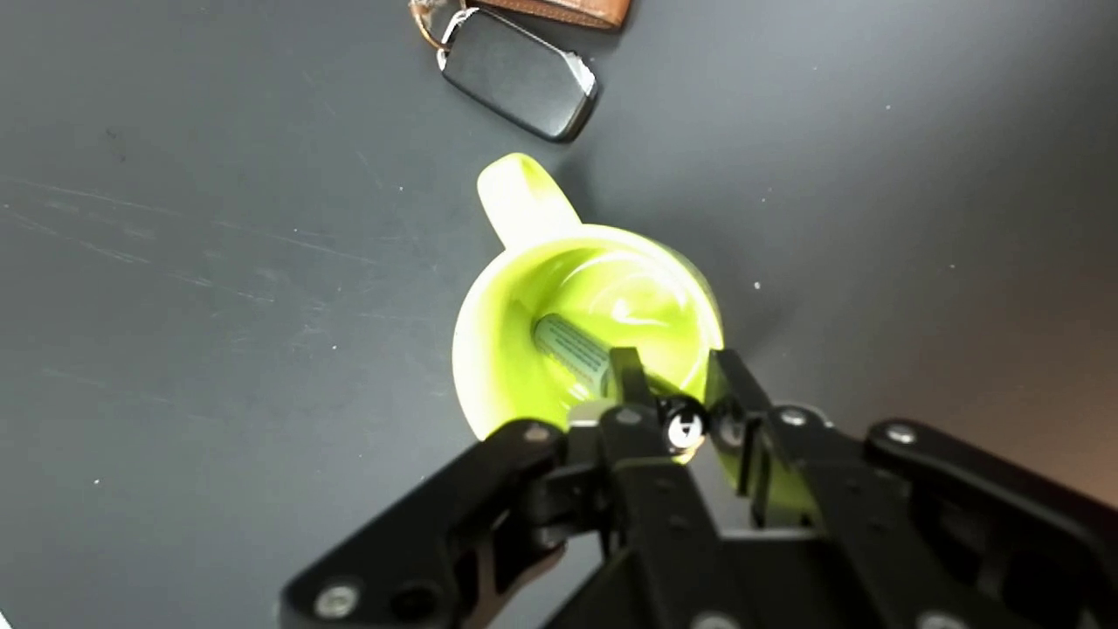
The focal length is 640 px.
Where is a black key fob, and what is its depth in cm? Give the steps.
Pixel: (529, 79)
Endpoints: (444, 35), (588, 111)
Apparent size = √((588 − 444)² + (111 − 35)²) = 163 px
Physical size ≈ 7.5 cm
Depth = focal length × physical size / apparent size = 640 × 7.5 / 163 = 29.4 cm
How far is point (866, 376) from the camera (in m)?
0.270
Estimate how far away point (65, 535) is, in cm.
39.5
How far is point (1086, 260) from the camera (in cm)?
24.6
